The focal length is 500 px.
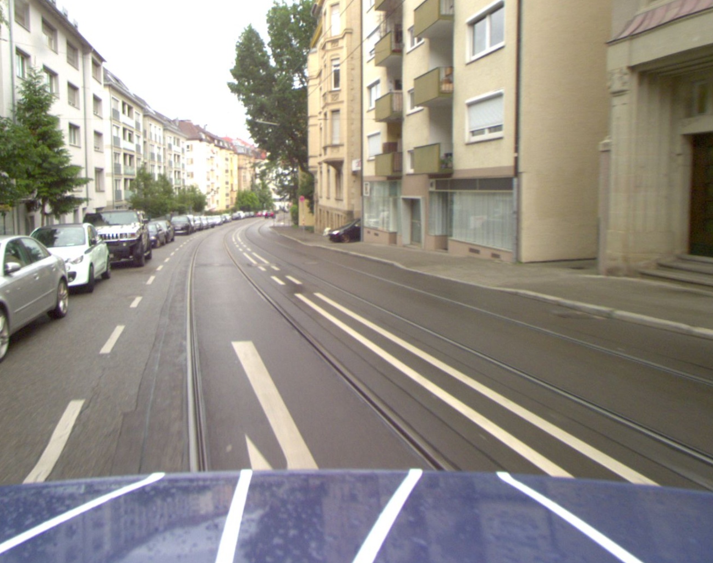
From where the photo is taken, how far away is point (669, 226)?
11445mm

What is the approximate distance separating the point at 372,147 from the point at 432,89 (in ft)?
28.9

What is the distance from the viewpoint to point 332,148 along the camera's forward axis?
32649mm

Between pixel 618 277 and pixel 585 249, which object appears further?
pixel 585 249

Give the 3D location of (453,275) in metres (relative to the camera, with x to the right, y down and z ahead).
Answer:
(2.31, -0.23, 13.93)

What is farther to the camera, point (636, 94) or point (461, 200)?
point (461, 200)

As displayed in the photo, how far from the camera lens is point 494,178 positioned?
633 inches

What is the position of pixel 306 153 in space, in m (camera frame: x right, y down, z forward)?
(-5.25, -12.59, 48.29)

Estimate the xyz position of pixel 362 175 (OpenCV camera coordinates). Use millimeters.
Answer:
(102, -5909, 28144)

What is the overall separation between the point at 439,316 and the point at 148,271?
31.9 ft

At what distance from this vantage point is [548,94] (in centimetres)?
1450

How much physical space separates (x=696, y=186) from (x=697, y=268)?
1.60 m

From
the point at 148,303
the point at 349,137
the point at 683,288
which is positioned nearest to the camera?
the point at 148,303

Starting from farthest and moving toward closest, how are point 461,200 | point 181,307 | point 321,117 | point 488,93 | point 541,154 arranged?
point 321,117 > point 461,200 > point 488,93 > point 541,154 > point 181,307

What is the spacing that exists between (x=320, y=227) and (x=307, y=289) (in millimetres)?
33078

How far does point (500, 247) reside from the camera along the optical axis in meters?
16.4

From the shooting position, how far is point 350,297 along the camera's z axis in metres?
10.4

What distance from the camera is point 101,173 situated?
122 ft

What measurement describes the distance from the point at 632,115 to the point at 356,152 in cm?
2155

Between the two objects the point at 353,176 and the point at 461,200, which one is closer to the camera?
the point at 461,200

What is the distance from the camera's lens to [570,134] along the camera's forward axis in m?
14.9

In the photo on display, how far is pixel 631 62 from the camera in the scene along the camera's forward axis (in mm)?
10779

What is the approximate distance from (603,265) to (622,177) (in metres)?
1.95
